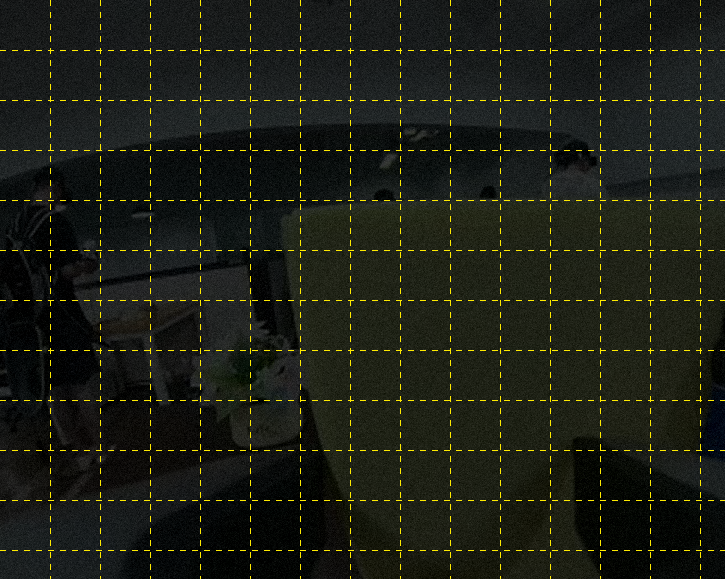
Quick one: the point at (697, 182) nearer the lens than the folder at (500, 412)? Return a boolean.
False
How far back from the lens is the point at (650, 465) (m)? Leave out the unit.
0.07
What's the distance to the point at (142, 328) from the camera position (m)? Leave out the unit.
1.93
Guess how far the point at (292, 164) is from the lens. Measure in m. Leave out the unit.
5.53
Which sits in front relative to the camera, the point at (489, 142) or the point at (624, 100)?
point at (624, 100)
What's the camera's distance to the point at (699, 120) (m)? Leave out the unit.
1.61
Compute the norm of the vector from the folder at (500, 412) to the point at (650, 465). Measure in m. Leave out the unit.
0.05
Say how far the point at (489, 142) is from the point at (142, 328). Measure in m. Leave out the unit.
5.19
